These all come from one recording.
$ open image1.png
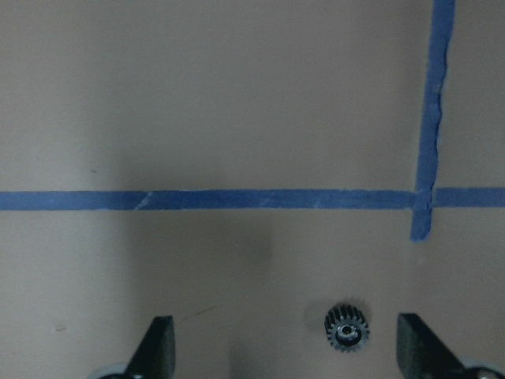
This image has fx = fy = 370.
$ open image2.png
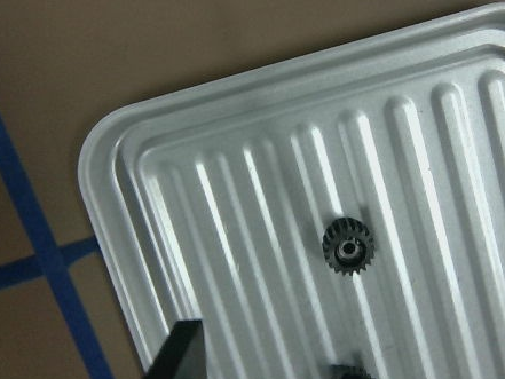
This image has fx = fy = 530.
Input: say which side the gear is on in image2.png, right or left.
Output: Right.
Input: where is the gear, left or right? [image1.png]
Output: Right.
